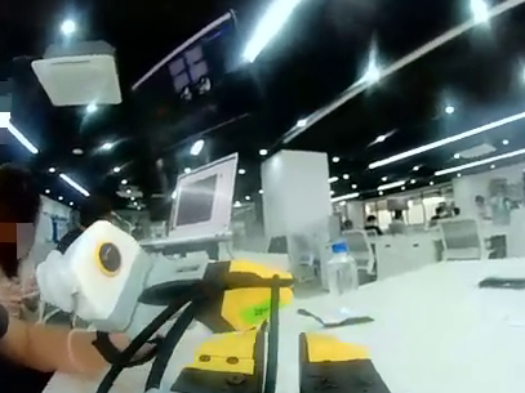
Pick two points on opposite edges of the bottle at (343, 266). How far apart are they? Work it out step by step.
True span ≈ 10.9 cm
Endpoints: (343, 241), (343, 293)
Span in the image = 293 − 241 = 52 px
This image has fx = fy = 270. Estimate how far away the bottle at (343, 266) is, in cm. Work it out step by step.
Distance = focal length × true span / span in the image = 270 × 10.9 / 52 = 56.6 cm
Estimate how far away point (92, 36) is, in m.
1.795
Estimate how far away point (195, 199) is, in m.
0.904
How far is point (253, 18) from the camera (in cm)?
208.5
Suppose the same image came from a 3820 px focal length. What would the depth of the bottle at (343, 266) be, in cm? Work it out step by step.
Distance = focal length × true span / span in the image = 3820 × 10.9 / 52 = 800.7 cm
